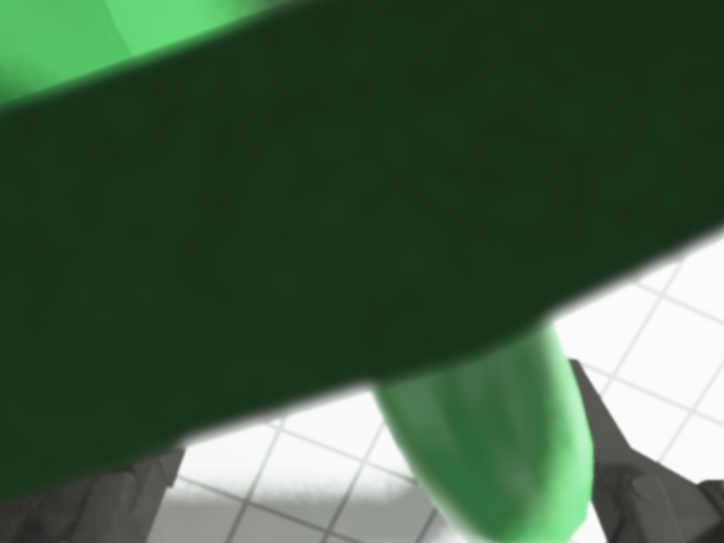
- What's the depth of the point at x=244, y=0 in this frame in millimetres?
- Somewhere near 102 mm.
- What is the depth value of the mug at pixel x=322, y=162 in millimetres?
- 4 mm from the camera.
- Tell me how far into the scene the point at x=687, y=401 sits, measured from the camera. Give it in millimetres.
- Close to 134 mm.
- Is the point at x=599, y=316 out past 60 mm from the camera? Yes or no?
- yes
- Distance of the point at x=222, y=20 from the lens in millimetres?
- The camera is 103 mm from the point at x=222, y=20.
